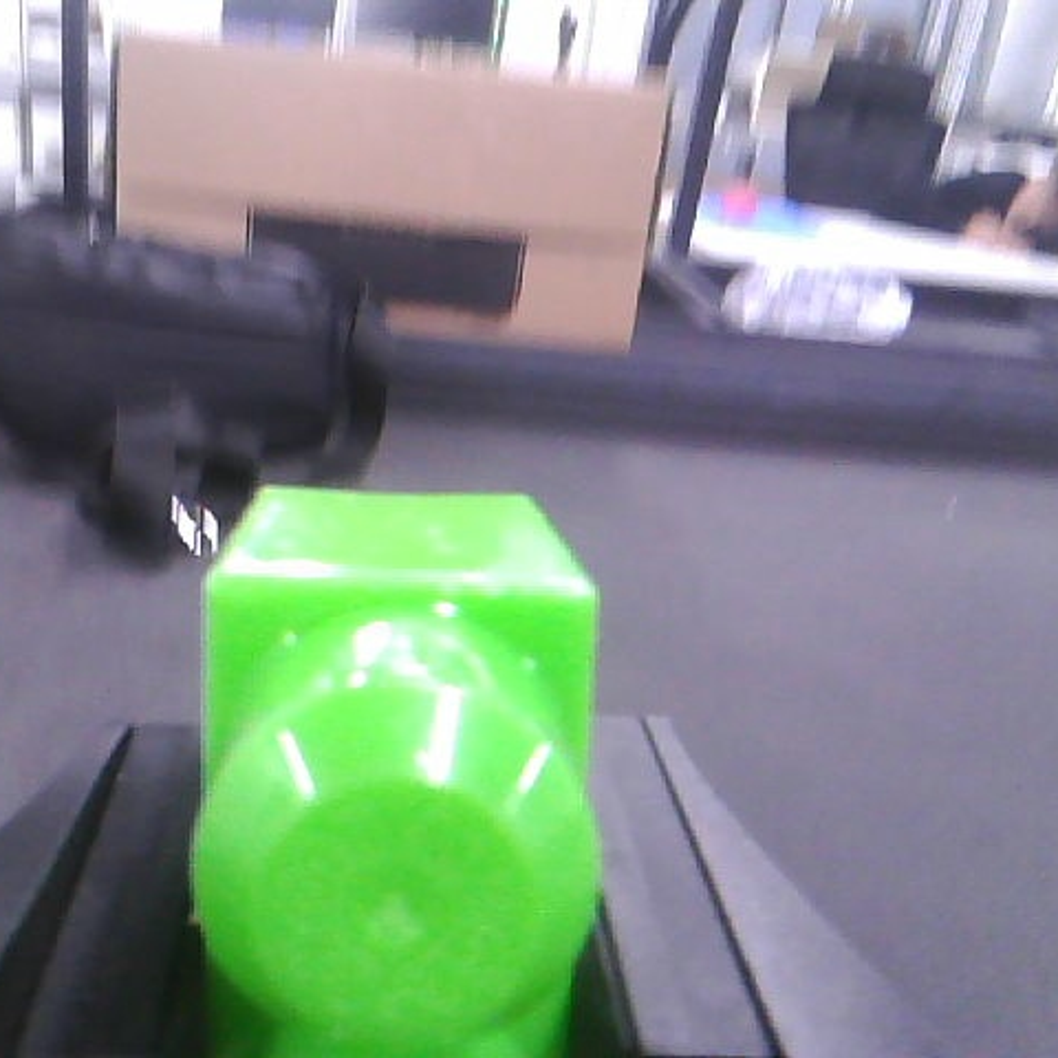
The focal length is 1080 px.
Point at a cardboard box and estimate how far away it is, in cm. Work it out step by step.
Location: (492, 199)
Edge pixels: (117, 167), (652, 220)
Size in pixels = √((652 - 117)² + (220 - 167)²) = 538 px
Physical size ≈ 45.0 cm
Distance = focal length × physical size / size in pixels = 1080 × 45.0 / 538 = 90.3 cm
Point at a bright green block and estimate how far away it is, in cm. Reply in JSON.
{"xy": [395, 860], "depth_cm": 7.4}
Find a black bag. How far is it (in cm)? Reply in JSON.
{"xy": [139, 369], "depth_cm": 78.3}
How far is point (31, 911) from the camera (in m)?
0.08
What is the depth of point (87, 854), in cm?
8.9
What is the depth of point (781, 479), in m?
0.91
